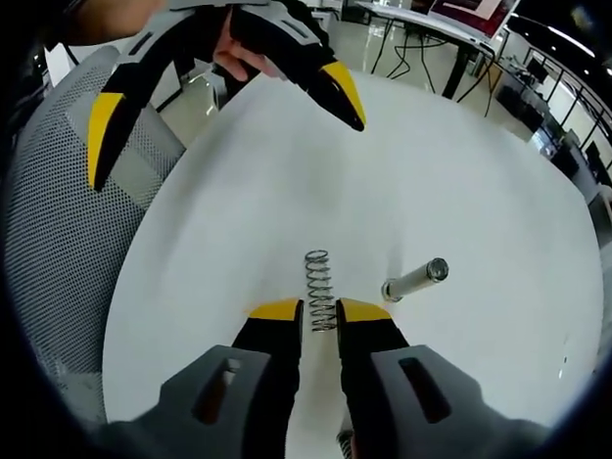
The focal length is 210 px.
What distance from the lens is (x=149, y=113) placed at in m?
0.142

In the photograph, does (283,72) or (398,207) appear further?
(398,207)

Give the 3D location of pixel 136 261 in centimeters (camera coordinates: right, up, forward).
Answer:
(-14.3, -3.0, 13.0)

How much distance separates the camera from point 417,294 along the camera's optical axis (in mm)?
127

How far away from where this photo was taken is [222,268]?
134 millimetres

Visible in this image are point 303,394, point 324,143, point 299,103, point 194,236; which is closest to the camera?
point 303,394

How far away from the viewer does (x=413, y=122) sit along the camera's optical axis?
232mm

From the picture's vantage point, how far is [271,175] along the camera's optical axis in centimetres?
17.4

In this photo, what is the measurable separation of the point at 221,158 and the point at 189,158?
4.1 cm

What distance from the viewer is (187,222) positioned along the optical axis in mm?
150

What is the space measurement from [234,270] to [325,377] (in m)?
0.091

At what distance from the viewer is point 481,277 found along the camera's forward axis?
0.429 feet

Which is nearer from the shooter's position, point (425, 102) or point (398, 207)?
point (398, 207)

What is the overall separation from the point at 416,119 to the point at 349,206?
201 mm

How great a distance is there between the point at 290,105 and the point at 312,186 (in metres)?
0.145

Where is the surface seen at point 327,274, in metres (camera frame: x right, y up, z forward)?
(0.014, -0.030, 0.135)

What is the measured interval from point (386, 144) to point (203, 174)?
0.632ft

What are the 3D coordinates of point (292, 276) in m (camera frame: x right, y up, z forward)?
(-0.009, -0.031, 0.133)

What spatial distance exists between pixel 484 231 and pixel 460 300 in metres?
0.086

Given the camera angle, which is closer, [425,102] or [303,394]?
[303,394]

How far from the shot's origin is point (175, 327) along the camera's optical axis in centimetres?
11.0

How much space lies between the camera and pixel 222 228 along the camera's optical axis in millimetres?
148

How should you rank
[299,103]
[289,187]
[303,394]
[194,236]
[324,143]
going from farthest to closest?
[299,103]
[324,143]
[289,187]
[194,236]
[303,394]
